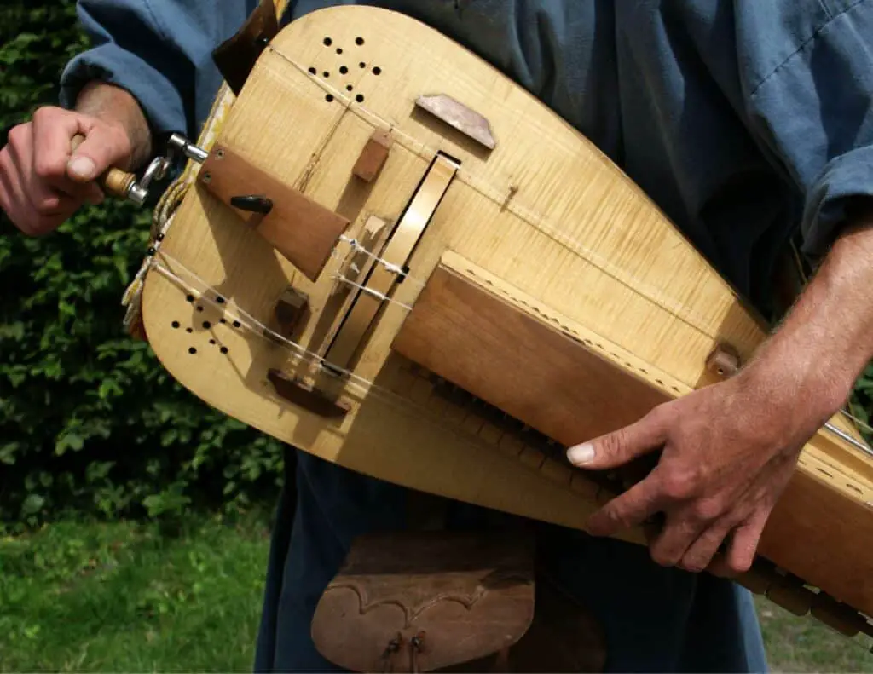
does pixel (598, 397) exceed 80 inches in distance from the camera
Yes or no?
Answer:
no
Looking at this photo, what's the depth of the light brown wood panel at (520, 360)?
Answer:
101.7 centimetres
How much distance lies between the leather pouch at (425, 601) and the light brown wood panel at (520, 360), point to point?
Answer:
18.5 centimetres
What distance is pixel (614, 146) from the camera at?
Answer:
113.0 centimetres
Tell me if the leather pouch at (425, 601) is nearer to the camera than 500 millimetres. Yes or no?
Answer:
no
